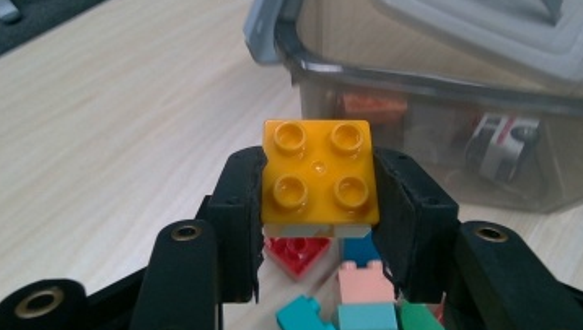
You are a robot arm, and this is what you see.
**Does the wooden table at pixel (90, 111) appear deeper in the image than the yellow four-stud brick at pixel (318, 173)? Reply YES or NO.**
YES

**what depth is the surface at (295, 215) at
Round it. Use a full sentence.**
The distance between the camera and the surface at (295, 215) comes out to 9 centimeters.

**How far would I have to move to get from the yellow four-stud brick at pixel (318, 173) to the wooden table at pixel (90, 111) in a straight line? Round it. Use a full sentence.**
The yellow four-stud brick at pixel (318, 173) and the wooden table at pixel (90, 111) sit about 28 centimeters from each other.

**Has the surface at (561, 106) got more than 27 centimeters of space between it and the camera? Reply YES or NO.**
NO

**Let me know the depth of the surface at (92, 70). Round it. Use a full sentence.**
The z-distance from the camera to the surface at (92, 70) is 33 centimeters.

